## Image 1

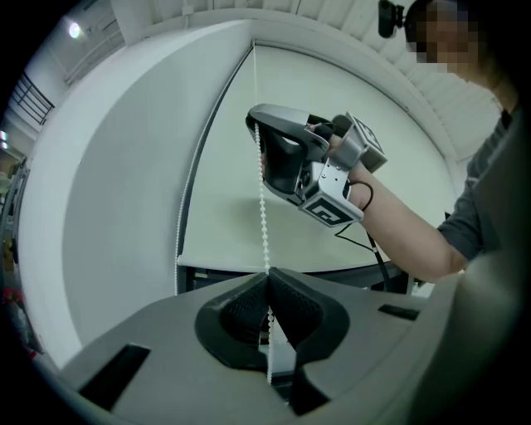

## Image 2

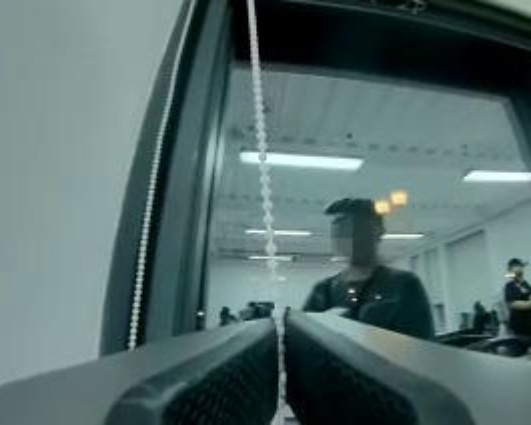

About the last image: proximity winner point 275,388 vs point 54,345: Point 275,388
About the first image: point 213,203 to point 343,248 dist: 0.29m
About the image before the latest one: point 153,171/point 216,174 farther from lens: Point 216,174
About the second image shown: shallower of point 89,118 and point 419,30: Point 89,118
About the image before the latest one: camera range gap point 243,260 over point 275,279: 0.13m
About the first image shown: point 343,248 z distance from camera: 0.25m
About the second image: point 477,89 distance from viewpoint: 0.65m
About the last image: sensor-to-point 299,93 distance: 2.41m
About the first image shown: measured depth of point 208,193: 0.25m
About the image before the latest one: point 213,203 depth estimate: 0.24m
